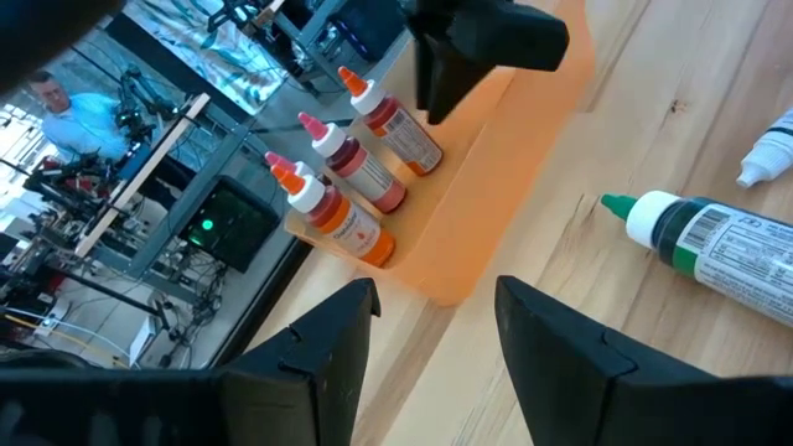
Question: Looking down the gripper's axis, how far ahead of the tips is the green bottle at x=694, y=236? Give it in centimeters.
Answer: 5.7

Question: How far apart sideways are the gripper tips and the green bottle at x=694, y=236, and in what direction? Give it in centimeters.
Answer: 11.2 right

